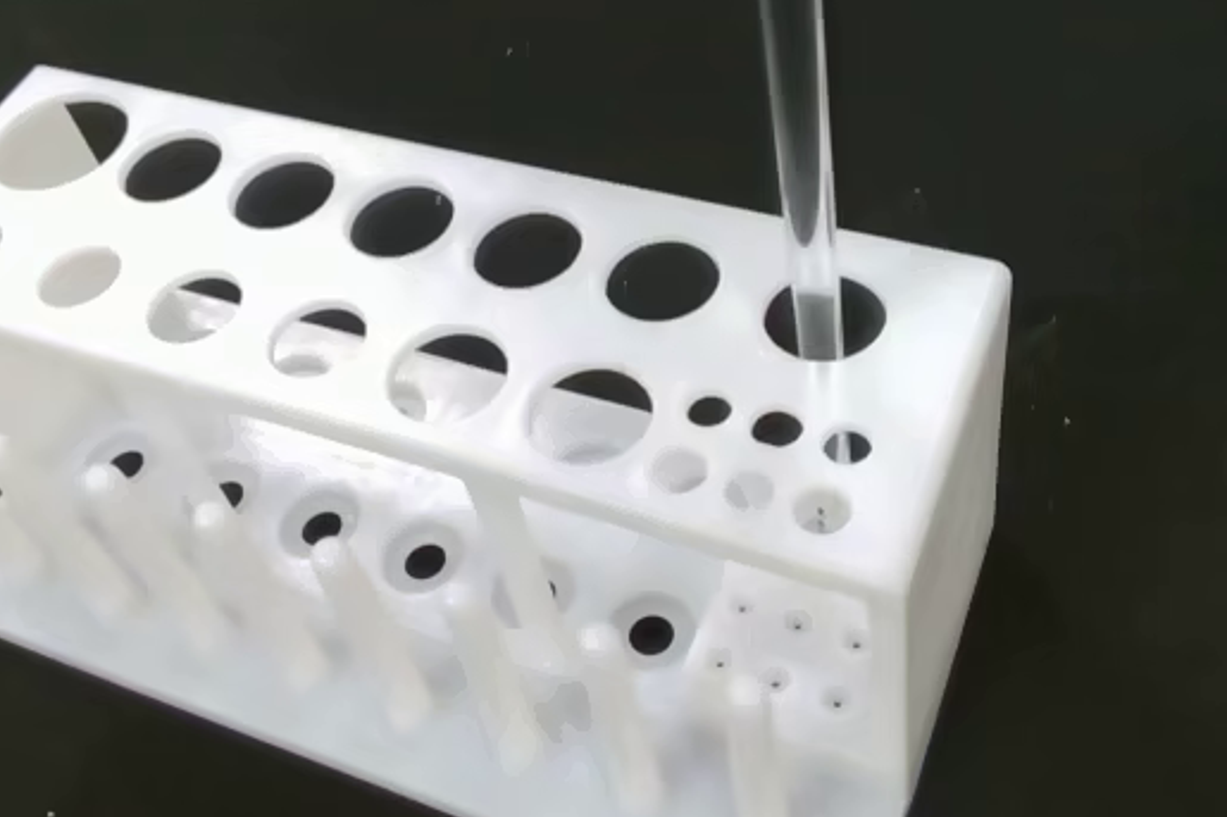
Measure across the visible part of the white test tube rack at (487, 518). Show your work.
Actual span ≈ 13.1 cm
Edges: (342, 767), (467, 156)
Span in pixels = √((467 − 342)² + (767 − 156)²) = 624 px
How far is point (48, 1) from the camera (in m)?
0.51
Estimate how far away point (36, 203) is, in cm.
31.2
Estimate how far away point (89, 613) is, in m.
0.34
